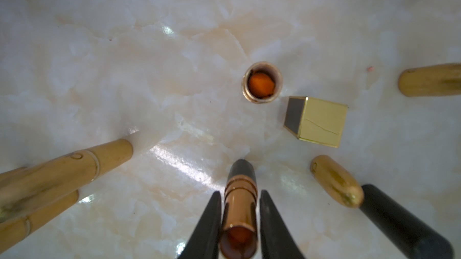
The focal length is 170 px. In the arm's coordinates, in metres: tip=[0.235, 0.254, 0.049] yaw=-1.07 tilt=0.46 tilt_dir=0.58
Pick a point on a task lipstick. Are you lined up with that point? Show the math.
Task lipstick: pixel (239, 218)
Spot straight below the gripper: (240, 203)
Offset right in the picture ≈ 0.001 m
Offset up in the picture ≈ 0.008 m (measured in the arm's xy plane; from this camera angle, the point appears below the landing spot)
Picture right, in the arm's axes = (cos(yaw), sin(yaw)) = (cos(-1.07), sin(-1.07)) = (0.480, -0.877)
Picture up, in the arm's axes = (-sin(yaw), cos(yaw)) = (0.877, 0.480)
Move = offset right × picture right + offset up × picture up = 0.001 × (0.480, -0.877) + 0.008 × (0.877, 0.480) = (0.007, 0.003) m
Target = tip + move = (0.235, 0.254) + (0.007, 0.003) = (0.242, 0.257) m
Distance to move = √(0.007² + 0.003²) = 0.008 m
Lined up (within 0.02 m)? 0.008 < 0.02, so yes
